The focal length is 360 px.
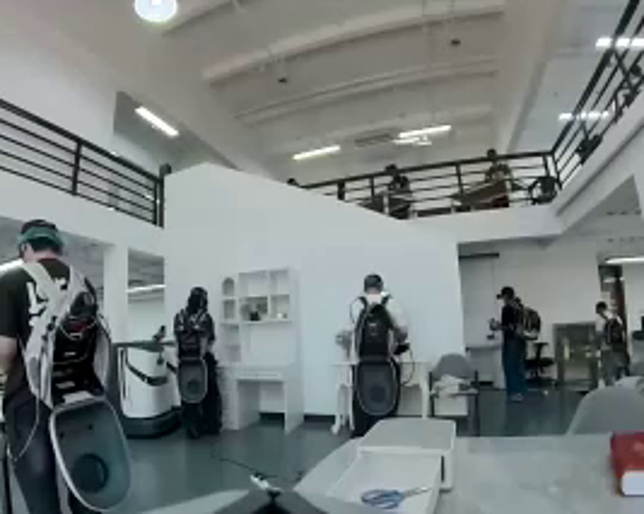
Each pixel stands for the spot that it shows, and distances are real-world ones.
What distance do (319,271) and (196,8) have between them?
4.753 meters

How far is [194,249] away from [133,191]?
4.294 ft

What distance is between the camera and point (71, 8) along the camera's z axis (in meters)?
4.223

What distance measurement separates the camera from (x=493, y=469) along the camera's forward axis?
70.9 cm

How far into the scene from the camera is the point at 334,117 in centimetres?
769.6

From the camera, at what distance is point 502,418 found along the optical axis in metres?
3.726

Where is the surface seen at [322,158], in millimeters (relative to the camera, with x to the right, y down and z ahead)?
(16, -2265, 8370)

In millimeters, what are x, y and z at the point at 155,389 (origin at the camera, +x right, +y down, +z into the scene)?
(-1800, 1411, 3511)

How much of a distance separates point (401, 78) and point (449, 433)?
7138 millimetres

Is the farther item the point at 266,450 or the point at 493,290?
the point at 493,290

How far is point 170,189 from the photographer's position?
5217mm

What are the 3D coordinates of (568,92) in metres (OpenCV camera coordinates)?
(4.182, -2.881, 5.589)

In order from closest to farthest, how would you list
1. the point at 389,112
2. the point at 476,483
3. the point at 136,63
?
the point at 476,483
the point at 136,63
the point at 389,112

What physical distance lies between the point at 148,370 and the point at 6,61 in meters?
4.208

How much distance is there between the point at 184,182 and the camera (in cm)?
515.2

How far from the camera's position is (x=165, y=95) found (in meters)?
5.856

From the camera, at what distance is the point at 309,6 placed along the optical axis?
5.532 metres

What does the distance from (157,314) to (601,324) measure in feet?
23.556

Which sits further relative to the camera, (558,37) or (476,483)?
(558,37)

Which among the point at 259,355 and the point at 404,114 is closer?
the point at 259,355

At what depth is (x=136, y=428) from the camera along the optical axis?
3240 millimetres

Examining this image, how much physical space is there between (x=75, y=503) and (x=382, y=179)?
6066 millimetres

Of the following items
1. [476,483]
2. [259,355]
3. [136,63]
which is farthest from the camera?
[136,63]
